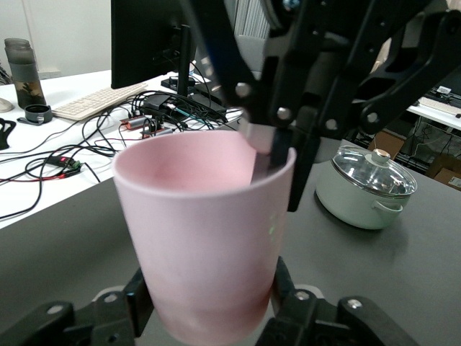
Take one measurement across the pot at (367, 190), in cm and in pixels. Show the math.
Real size ≈ 21.3 cm
Edges: (341, 220), (388, 155)
Size in pixels = √((388 - 341)² + (220 - 155)²) = 80 px
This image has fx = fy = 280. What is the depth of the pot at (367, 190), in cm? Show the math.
Distance = focal length · real size / size in pixels = 280 · 21.3 / 80 = 74.5 cm
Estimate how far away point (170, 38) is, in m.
0.970
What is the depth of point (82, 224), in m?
0.609
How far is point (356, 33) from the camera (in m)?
0.108
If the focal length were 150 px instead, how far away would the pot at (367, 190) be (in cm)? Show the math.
Distance = focal length · real size / size in pixels = 150 · 21.3 / 80 = 39.9 cm
